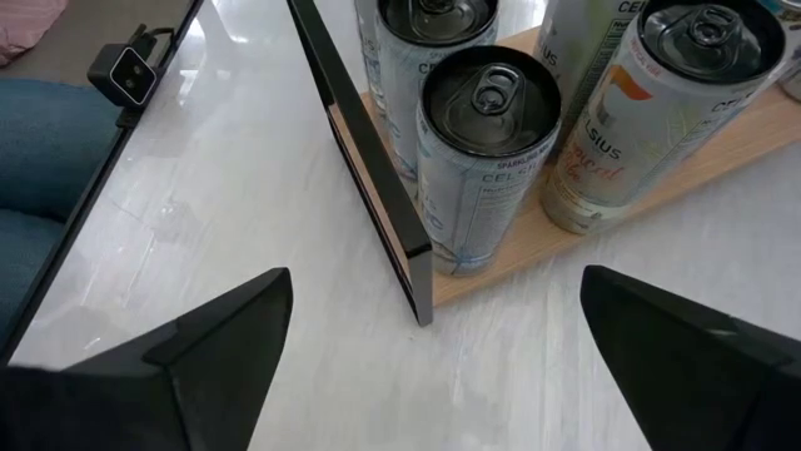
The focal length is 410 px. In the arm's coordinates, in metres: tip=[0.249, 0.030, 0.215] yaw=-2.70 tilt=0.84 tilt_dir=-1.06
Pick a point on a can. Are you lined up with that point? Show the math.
Can: at (491, 102)
Where the gripper would land if it went straight down: (437, 387)
Offset right in the image ~ 0.023 m
Offset up in the image ~ 0.082 m
Image right, in the arm's axes = (cos(yaw), sin(yaw)) = (cos(-2.70), sin(-2.70)) = (-0.904, -0.427)
Image up, in the arm's axes = (-sin(yaw), cos(yaw)) = (0.427, -0.904)
Move = offset right * image right + offset up * image up = 0.023 * (-0.904, -0.427) + 0.082 * (0.427, -0.904) = (0.014, -0.084) m
Goal = tip + move = (0.249, 0.030) + (0.014, -0.084) = (0.263, -0.054) m
Distance to move = sqrt(0.014**2 + (-0.084)**2) = 0.085 m
Lined up (within 0.02 m)? 0.085 >= 0.02, so no
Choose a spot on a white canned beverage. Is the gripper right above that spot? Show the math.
White canned beverage: at (429, 29)
Where the gripper would land if it went straight down: (437, 387)
Offset right in the image ~ 0.000 m
Offset up in the image ~ 0.123 m
Image right, in the arm's axes = (cos(yaw), sin(yaw)) = (cos(-2.70), sin(-2.70)) = (-0.904, -0.427)
Image up, in the arm's axes = (-sin(yaw), cos(yaw)) = (0.427, -0.904)
Move = offset right * image right + offset up * image up = 0.000 * (-0.904, -0.427) + 0.123 * (0.427, -0.904) = (0.053, -0.111) m
Goal = tip + move = (0.249, 0.030) + (0.053, -0.111) = (0.302, -0.081) m
Distance to move = sqrt(0.053**2 + (-0.111)**2) = 0.123 m
Lined up (within 0.02 m)? 0.123 >= 0.02, so no
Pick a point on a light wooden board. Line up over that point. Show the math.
Light wooden board: at (766, 127)
Where the gripper would land if it went straight down: (437, 387)
Offset right in the image ~ 0.272 m
Offset up in the image ~ 0.190 m
Image right, in the arm's axes = (cos(yaw), sin(yaw)) = (cos(-2.70), sin(-2.70)) = (-0.904, -0.427)
Image up, in the arm's axes = (-sin(yaw), cos(yaw)) = (0.427, -0.904)
Move = offset right * image right + offset up * image up = 0.272 * (-0.904, -0.427) + 0.190 * (0.427, -0.904) = (-0.165, -0.288) m
Goal = tip + move = (0.249, 0.030) + (-0.165, -0.288) = (0.084, -0.258) m
Distance to move = sqrt((-0.165)**2 + (-0.288)**2) = 0.332 m
Already lined up (within 0.02 m)? 0.332 >= 0.02, so no
